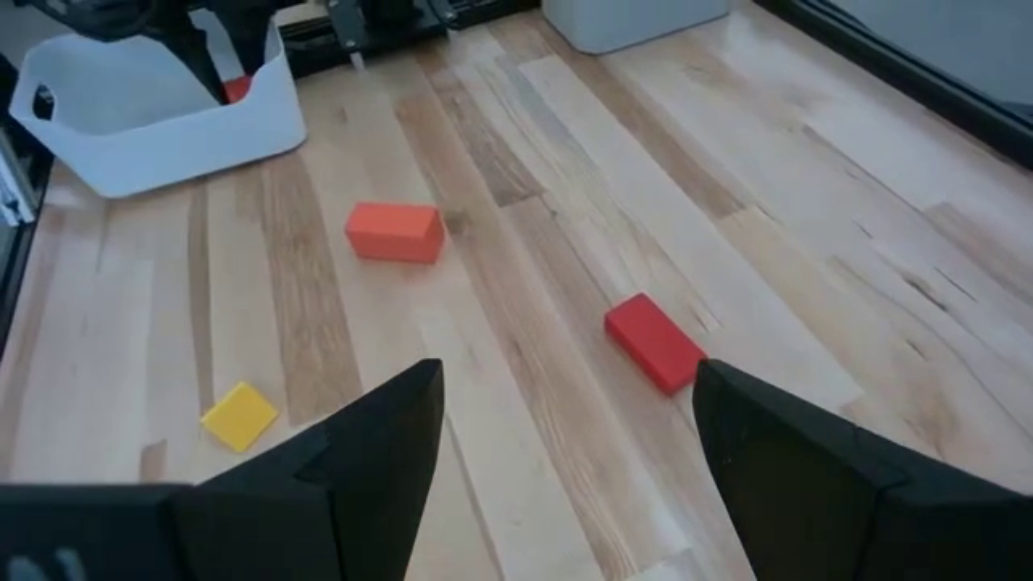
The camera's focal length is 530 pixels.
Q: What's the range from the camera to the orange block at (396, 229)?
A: 36.3 cm.
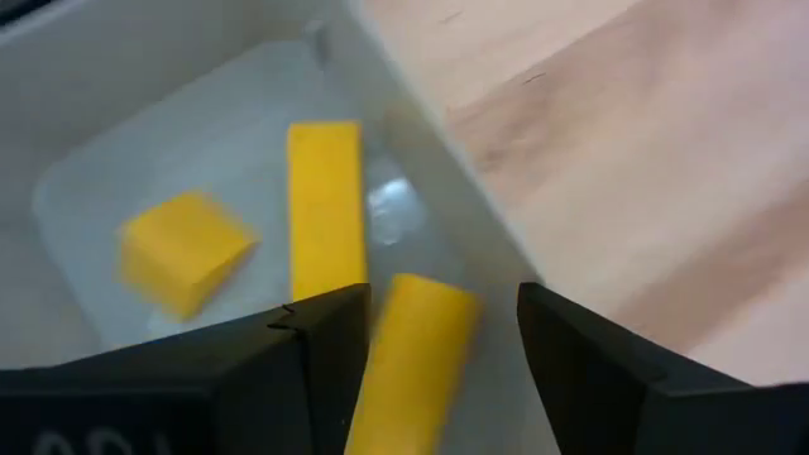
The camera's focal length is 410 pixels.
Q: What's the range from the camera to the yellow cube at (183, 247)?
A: 13.5 cm.
